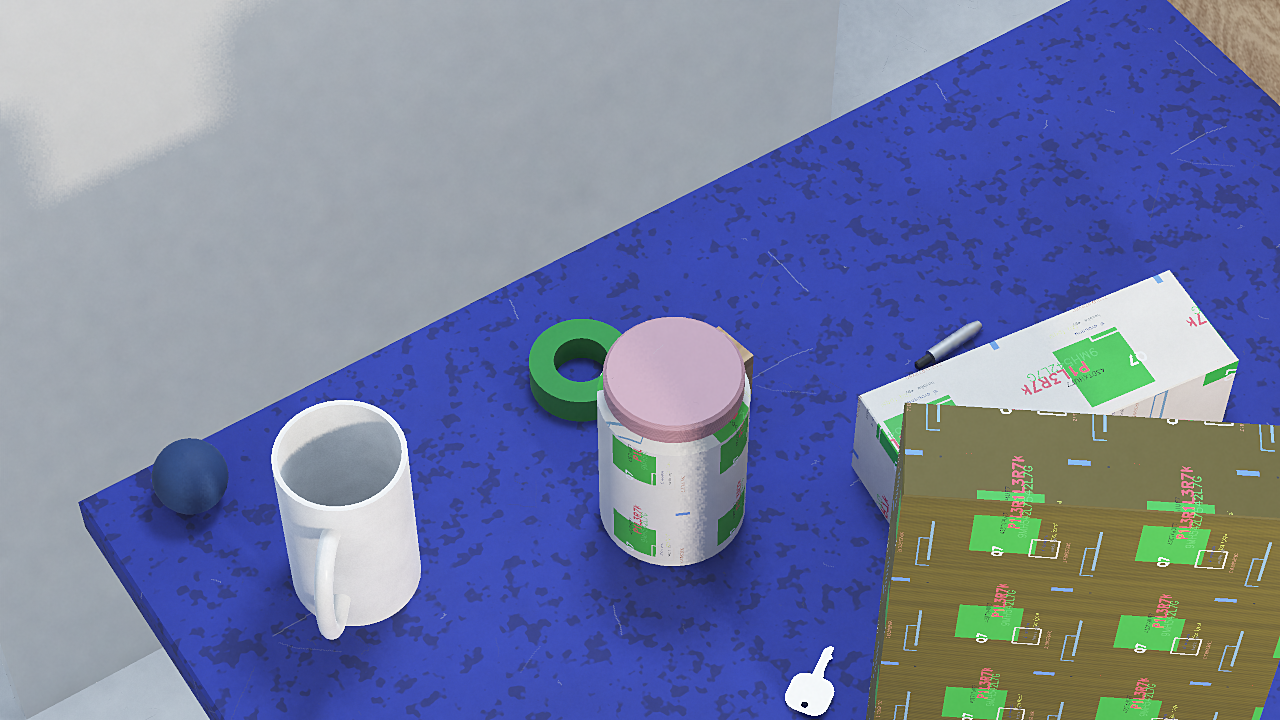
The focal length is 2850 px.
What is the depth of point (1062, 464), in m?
1.278
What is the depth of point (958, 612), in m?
1.341
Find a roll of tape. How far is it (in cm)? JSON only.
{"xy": [561, 351], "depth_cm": 166.7}
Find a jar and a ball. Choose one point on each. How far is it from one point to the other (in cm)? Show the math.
Jar: pixel (673, 441), depth ≈ 149.5 cm
Ball: pixel (190, 476), depth ≈ 158.2 cm
Gap in the image plane ≈ 26.8 cm
Depth gap = 158.2 - 149.5 = 8.7 cm
Distance = √(gap in the image plane² + depth gap²) = √(26.8² + 8.7²) = 28.2 cm
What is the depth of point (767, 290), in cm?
171.0
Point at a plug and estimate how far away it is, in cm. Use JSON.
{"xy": [949, 344], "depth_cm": 167.5}
